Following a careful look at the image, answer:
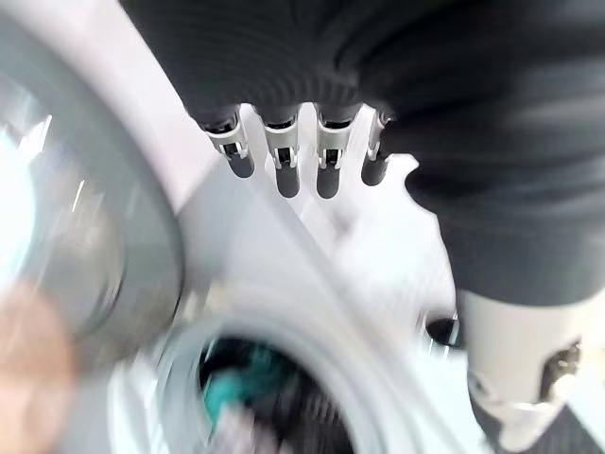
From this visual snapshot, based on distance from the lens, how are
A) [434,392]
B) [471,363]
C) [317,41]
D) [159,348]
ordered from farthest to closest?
[159,348] → [434,392] → [471,363] → [317,41]

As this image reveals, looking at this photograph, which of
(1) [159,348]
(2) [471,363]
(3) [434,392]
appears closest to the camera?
(2) [471,363]

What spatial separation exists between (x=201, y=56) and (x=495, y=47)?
61mm

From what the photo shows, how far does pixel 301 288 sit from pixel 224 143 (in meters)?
0.215

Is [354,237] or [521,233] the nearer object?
[521,233]

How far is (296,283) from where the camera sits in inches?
12.91

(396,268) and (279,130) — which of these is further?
(396,268)

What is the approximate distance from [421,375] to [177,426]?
33.9 centimetres

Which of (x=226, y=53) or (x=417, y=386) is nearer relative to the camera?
(x=226, y=53)

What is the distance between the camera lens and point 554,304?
78mm

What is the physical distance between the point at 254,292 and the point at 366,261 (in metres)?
0.136

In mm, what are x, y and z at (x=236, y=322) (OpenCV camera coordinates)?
(-88, 95, 359)

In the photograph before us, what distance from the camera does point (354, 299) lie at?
0.308 meters

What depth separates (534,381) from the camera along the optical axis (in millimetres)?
121

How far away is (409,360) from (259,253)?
19.3 centimetres

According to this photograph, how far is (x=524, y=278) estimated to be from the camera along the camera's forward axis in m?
0.074

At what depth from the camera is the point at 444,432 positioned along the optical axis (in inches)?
11.26

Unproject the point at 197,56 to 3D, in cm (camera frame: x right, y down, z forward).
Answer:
(-2.7, -4.5, 7.1)

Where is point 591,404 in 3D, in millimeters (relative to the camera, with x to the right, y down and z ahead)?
(242, 138, 251)

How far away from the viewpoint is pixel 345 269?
309mm

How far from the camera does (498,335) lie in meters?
0.111

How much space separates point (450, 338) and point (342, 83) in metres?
0.273

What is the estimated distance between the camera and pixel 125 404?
0.414 meters
